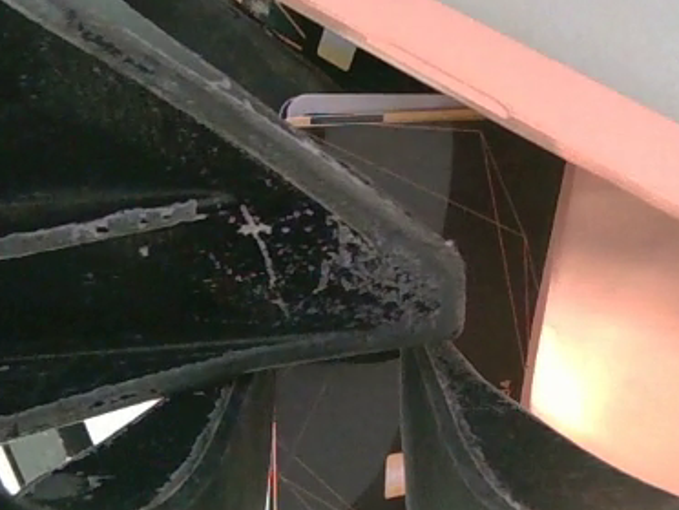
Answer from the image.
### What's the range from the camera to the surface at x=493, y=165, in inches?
Approximately 5.5 in.

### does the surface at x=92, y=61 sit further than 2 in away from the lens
Yes.

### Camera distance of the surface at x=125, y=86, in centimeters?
Approximately 8.9 cm.

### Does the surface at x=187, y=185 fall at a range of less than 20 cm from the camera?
Yes.

